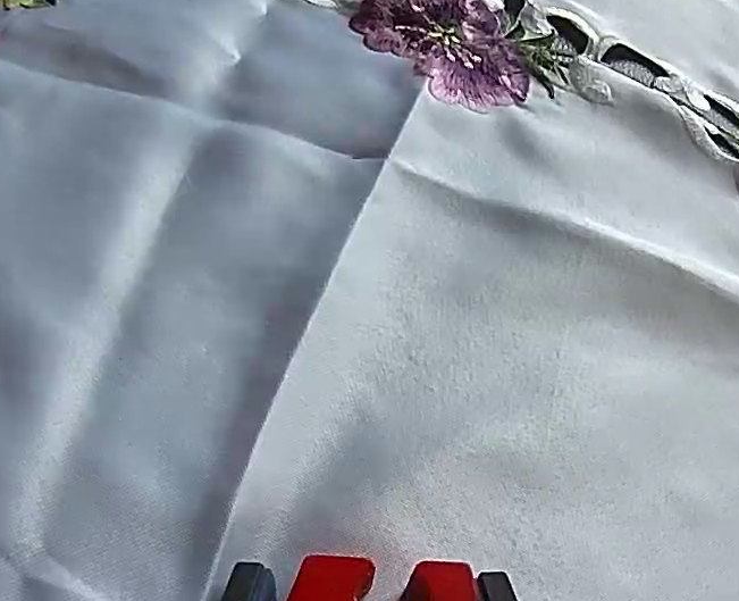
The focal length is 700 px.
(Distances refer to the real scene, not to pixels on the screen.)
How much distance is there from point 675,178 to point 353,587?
0.148 metres

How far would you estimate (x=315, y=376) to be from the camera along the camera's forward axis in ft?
0.450

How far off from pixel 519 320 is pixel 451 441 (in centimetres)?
3.4

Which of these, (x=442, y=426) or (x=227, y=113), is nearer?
(x=442, y=426)

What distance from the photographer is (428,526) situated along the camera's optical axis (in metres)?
0.124

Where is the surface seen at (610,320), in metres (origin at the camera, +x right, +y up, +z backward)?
(0.056, -0.004, -0.157)

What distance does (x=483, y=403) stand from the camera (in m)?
0.140

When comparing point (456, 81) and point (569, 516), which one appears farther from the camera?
point (456, 81)

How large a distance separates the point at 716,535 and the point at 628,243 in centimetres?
7.6

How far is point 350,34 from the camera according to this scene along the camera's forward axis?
19.7 centimetres

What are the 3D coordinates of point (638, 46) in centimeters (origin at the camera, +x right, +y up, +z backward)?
(9.4, 9.3, -22.3)

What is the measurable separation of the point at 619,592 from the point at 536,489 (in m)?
0.027

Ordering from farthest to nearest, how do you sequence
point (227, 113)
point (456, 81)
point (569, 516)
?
point (456, 81), point (227, 113), point (569, 516)

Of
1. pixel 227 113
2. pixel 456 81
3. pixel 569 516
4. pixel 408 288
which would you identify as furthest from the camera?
pixel 456 81

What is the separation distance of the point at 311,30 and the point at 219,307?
0.099 metres

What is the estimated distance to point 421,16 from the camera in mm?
207

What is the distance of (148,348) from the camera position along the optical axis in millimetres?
134

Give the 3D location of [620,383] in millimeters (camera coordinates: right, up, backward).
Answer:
(56, -17, -149)

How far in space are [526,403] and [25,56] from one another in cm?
16.3

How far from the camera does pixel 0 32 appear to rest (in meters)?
0.179

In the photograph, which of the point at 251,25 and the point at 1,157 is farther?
the point at 251,25

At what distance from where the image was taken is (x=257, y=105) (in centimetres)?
17.5

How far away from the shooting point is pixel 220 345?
0.137 metres
